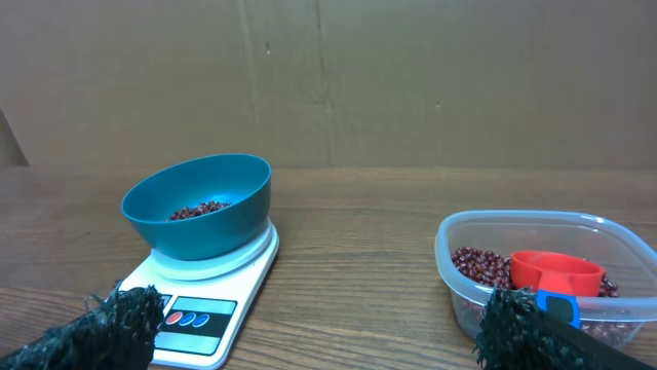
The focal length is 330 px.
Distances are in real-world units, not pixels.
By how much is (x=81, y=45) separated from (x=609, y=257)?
2.975 feet

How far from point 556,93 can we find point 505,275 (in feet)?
1.18

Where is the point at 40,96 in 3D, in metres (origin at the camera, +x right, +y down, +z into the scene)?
(-0.649, -0.199, 0.750)

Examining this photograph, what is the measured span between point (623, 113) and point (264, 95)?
0.58 m

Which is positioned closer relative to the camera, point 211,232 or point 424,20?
point 211,232

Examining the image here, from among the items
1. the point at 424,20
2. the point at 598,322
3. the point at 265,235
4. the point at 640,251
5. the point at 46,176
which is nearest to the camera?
the point at 598,322

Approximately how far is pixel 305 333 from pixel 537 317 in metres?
0.26

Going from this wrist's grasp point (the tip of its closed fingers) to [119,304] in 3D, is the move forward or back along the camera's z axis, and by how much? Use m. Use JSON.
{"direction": "back", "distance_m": 0.019}

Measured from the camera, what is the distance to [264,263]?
369mm

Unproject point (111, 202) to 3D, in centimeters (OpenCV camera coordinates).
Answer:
(-39.2, 3.5, 60.5)

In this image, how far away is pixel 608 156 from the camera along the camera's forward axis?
52.9 cm

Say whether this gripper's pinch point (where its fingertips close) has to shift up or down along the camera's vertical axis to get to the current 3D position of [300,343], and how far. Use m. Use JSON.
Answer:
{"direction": "down", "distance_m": 0.109}

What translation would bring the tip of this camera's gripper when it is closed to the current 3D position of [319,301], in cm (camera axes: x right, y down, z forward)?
(-0.6, 8.6, 24.5)

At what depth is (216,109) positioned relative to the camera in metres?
0.66

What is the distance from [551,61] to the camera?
49.3 cm

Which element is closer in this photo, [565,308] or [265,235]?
[565,308]

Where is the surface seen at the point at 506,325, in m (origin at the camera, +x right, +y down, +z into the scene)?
(0.047, 0.037, 0.086)

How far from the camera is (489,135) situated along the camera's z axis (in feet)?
1.83

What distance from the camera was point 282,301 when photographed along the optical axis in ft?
1.13

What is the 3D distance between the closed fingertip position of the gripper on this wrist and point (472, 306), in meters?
0.20

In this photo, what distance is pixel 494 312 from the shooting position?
93mm

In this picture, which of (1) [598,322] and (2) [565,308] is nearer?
(2) [565,308]

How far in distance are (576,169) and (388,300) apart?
0.43 metres

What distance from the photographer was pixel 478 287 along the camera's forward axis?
23.9cm

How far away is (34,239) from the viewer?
1.681ft

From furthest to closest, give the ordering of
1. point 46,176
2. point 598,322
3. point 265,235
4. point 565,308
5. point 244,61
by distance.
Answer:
point 46,176 → point 244,61 → point 265,235 → point 598,322 → point 565,308

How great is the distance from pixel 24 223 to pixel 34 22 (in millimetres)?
419
